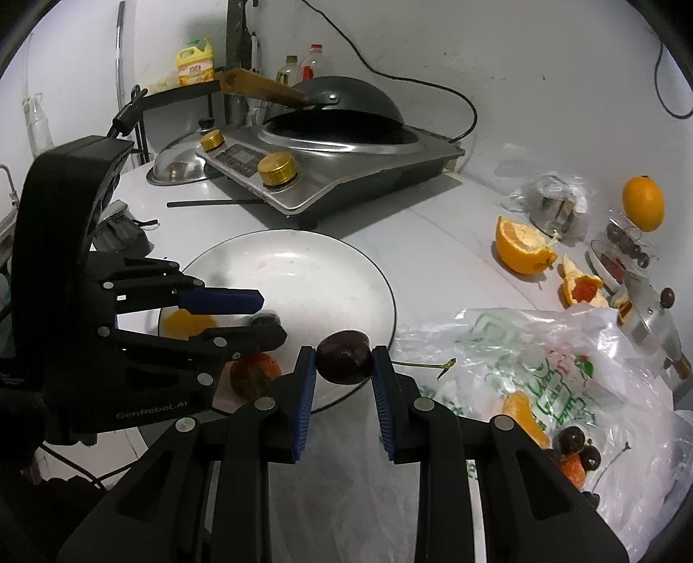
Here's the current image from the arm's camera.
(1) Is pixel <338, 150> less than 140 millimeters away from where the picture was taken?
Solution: no
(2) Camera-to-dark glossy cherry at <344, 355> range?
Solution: about 116 millimeters
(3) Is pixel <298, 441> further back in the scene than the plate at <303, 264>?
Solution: no
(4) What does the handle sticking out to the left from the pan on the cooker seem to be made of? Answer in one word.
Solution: Wood
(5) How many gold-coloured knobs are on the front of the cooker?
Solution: Two knobs
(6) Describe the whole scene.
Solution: Black robot grippers are working over a white counter, and the nearest one holds a dark cherry by its sides. A white dish with a dark rim sits behind it, with a cooker and a dark pan at the back. On the right are a crumpled plastic bag, pieces of orange and more dark fruit.
